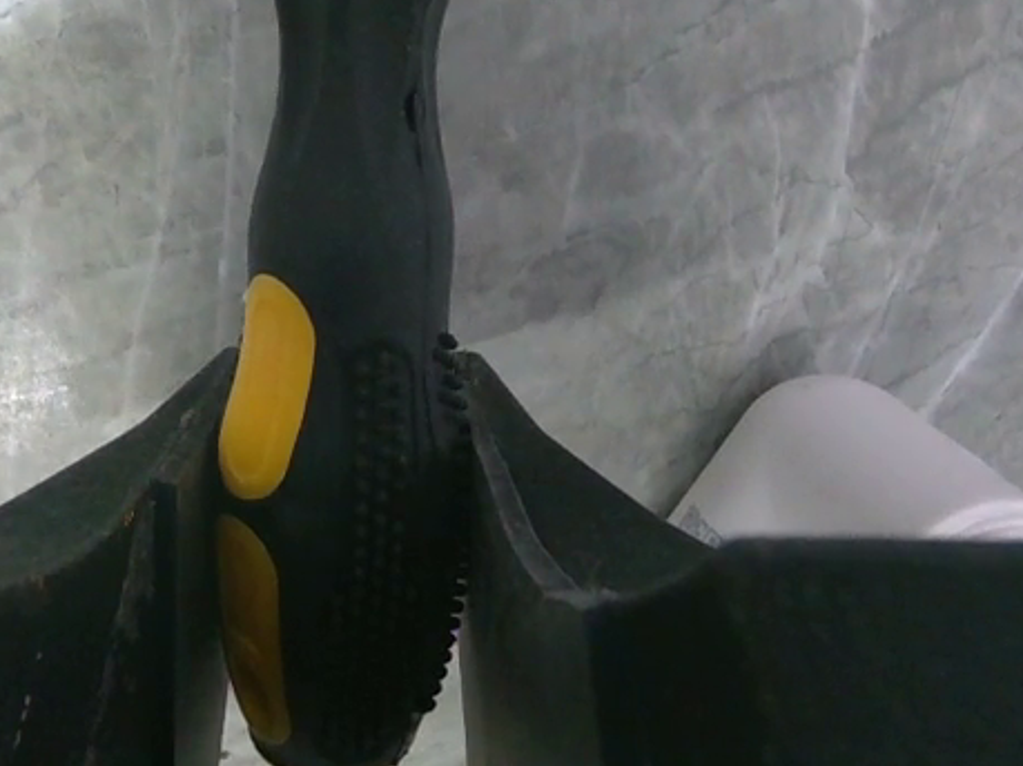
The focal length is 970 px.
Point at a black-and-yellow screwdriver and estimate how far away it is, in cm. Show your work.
Position in the image: (339, 531)
Edges: (250, 247), (450, 253)
Size in the image = sqrt((450 - 250)^2 + (253 - 247)^2) = 200 px
Actual size ≈ 2.3 cm
Depth = focal length * actual size / size in the image = 970 * 2.3 / 200 = 11.2 cm
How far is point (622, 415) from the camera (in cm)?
17.2
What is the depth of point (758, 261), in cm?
16.6
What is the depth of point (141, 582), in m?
0.074
